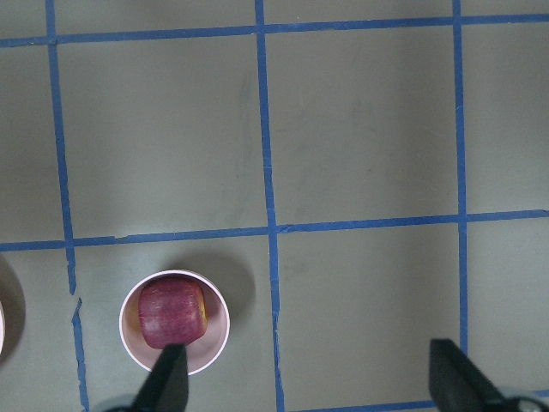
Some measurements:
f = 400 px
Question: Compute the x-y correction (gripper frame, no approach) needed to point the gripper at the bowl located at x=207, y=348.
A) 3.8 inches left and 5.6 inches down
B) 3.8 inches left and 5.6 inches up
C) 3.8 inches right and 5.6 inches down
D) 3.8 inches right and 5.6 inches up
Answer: A

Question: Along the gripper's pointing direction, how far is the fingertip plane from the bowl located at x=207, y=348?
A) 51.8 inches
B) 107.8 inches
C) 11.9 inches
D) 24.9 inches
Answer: C

